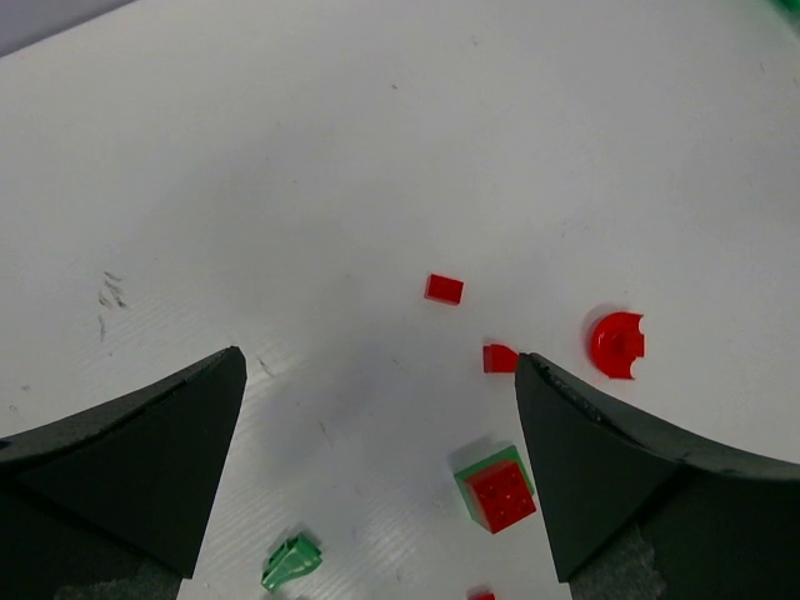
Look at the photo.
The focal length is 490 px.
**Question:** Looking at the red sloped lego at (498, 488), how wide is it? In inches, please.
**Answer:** about 1.2 in

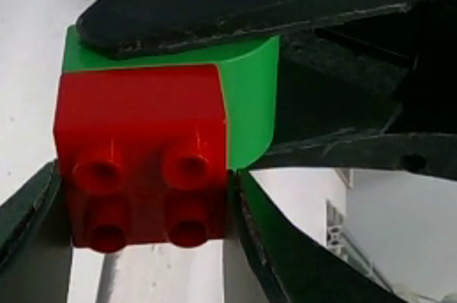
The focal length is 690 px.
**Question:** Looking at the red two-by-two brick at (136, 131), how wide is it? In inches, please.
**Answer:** about 1.2 in

